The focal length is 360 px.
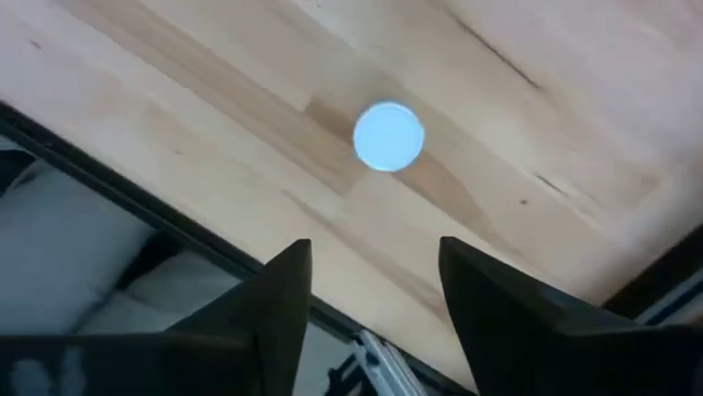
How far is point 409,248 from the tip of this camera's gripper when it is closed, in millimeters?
118

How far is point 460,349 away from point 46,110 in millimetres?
308

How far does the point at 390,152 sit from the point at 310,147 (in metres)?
0.078

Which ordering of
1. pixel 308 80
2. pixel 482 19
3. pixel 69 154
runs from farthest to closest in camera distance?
pixel 69 154 > pixel 308 80 > pixel 482 19

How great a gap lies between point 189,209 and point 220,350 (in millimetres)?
205

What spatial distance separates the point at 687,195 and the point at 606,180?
4.1 centimetres

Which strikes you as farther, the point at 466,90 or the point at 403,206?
the point at 403,206

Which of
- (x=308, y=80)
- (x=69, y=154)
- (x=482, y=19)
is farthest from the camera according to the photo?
(x=69, y=154)

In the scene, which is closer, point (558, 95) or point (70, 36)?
point (558, 95)

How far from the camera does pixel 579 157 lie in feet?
0.627

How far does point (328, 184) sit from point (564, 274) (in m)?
0.152

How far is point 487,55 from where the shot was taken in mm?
180

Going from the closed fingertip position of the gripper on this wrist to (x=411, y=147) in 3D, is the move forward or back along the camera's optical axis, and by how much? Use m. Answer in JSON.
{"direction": "forward", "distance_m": 0.033}

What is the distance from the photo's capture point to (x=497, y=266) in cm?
8.4

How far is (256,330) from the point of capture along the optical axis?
61 mm

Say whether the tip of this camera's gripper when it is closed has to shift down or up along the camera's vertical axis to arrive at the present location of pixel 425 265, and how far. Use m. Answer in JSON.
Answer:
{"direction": "down", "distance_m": 0.025}

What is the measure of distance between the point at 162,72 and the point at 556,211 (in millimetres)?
238

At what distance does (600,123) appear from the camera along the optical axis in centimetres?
18.4

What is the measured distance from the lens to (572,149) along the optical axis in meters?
0.190

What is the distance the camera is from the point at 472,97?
188 millimetres

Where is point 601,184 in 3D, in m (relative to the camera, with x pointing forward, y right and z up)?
(0.194, 0.137, 0.006)

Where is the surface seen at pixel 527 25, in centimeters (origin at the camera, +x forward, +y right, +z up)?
(17.3, 8.6, 8.2)

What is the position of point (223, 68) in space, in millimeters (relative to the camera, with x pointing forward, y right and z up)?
(199, -70, 70)

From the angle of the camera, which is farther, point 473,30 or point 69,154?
point 69,154

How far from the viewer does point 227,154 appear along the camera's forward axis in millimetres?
216

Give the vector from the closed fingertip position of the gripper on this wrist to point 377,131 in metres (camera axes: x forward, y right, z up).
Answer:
(0.030, 0.000, 0.043)

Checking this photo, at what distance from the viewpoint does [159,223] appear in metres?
0.230
